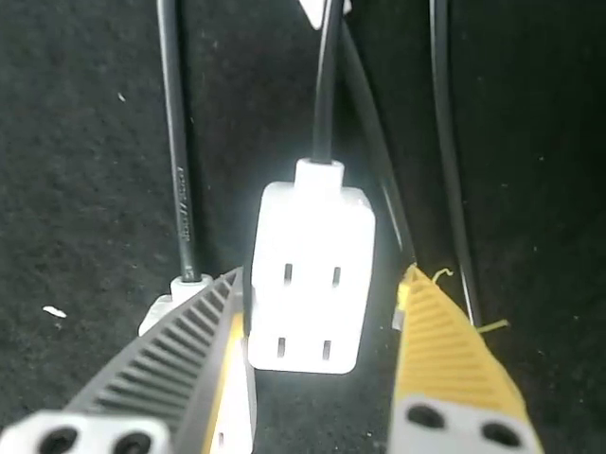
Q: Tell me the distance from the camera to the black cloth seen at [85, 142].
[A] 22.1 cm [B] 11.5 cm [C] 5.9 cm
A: B
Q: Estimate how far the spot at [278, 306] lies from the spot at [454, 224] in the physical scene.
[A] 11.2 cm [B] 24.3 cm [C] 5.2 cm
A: C
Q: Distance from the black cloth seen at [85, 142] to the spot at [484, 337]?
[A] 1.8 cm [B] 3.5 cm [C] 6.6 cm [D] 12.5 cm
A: D
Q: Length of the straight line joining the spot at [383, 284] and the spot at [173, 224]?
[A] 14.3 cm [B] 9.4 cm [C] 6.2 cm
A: C
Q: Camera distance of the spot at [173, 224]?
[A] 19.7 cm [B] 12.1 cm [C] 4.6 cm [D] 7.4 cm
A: B
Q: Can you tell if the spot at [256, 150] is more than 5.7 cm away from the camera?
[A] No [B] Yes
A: B
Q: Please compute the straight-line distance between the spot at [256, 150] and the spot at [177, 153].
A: 2.1 cm
